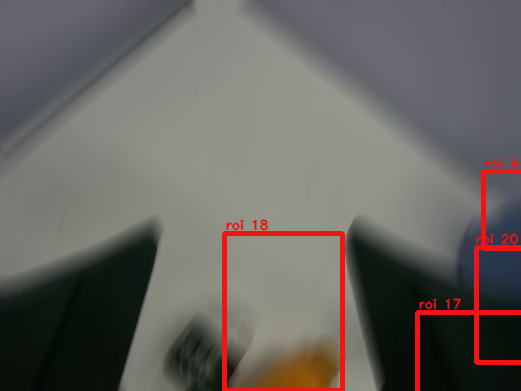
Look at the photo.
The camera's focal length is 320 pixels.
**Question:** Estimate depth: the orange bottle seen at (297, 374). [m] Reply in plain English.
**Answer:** Maybe 0.315 m.

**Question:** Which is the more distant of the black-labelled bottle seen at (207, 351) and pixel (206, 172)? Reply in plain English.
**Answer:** Pixel (206, 172), it's more distant.

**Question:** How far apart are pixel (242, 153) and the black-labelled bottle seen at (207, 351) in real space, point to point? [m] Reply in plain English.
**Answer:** Close to 0.259 m.

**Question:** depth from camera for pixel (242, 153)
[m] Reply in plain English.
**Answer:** It's 0.445 m away.

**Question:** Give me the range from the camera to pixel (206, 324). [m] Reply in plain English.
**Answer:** Looks like 0.299 m.

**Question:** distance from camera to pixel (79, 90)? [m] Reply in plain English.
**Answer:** That's 0.390 m.

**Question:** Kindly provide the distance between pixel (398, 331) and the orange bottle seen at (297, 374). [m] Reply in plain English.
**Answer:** About 0.258 m apart.

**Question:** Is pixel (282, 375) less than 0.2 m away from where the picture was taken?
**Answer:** no

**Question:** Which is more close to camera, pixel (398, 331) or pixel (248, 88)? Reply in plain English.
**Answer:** Pixel (398, 331), by the look of it.

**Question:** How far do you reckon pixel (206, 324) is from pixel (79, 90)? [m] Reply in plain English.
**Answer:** Estimated: 0.320 m.

